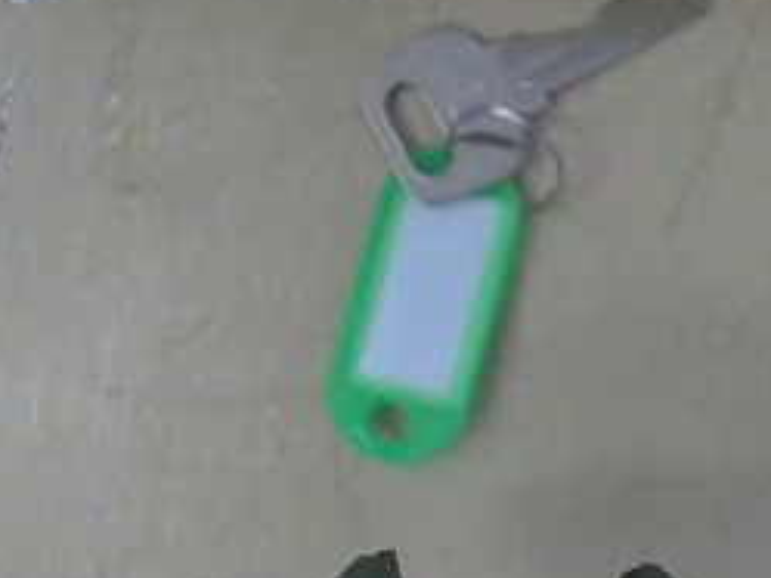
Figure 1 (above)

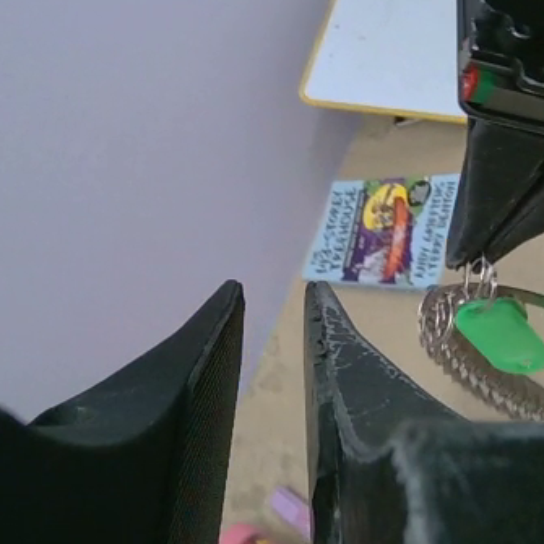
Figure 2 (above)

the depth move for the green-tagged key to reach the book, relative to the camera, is farther
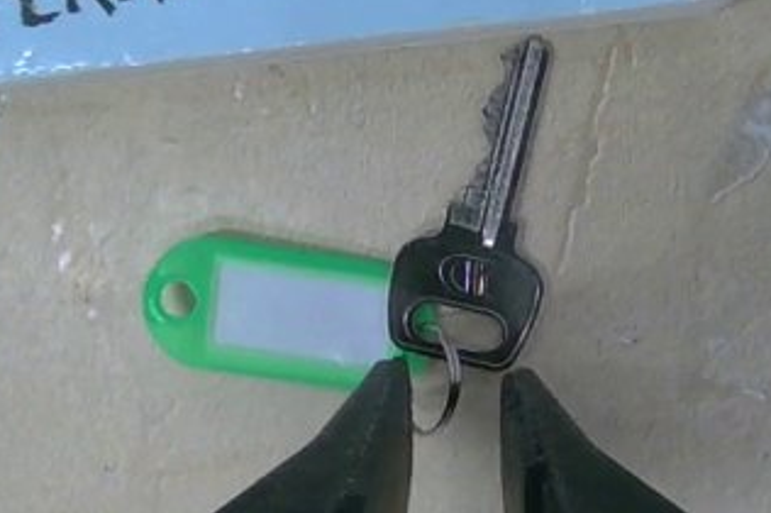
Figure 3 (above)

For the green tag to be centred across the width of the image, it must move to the right.
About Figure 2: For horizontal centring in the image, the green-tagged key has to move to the left.
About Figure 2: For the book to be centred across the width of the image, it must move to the left.
